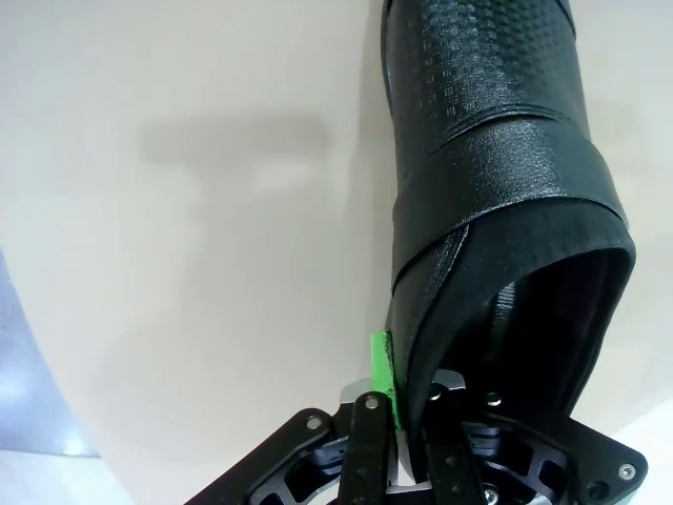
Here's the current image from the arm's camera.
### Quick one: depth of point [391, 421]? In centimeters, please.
Estimated at 9.9 cm.

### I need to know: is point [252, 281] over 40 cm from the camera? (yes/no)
No

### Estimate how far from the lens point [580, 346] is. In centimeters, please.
It's roughly 11.0 cm from the lens.

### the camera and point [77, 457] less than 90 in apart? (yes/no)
Yes

